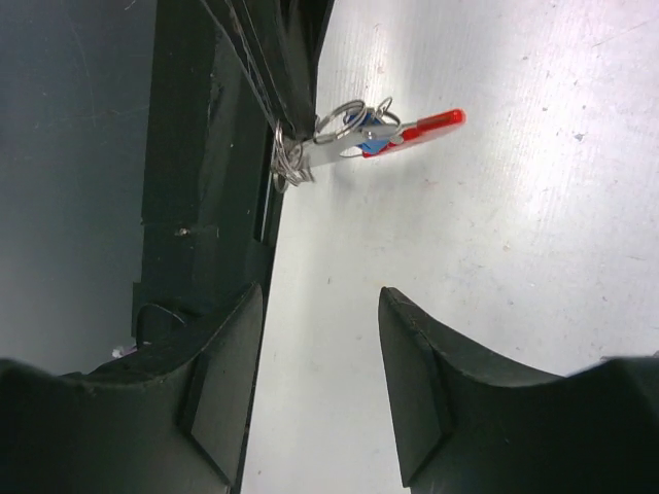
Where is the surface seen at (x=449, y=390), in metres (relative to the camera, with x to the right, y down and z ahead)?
(0.021, 0.025, 0.069)

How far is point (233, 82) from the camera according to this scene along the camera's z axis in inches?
14.60

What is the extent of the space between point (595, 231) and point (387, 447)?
255 mm

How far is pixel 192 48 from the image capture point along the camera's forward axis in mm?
379

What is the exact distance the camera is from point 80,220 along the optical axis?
45.7 centimetres

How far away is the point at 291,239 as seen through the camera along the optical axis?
37.6cm

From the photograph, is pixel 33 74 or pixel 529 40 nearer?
pixel 529 40

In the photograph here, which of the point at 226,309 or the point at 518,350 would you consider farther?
the point at 518,350

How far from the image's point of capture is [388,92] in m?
0.328

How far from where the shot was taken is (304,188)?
1.196 feet

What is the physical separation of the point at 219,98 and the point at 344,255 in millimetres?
188

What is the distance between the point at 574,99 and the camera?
287mm

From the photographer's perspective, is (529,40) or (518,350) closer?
(529,40)

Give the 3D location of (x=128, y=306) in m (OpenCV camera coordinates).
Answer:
(-0.223, 0.068, 0.452)

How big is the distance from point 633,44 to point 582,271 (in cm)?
15.8

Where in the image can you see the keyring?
(339, 130)

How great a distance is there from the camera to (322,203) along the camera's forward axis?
1.183 feet

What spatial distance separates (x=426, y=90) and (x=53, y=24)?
40.5 cm
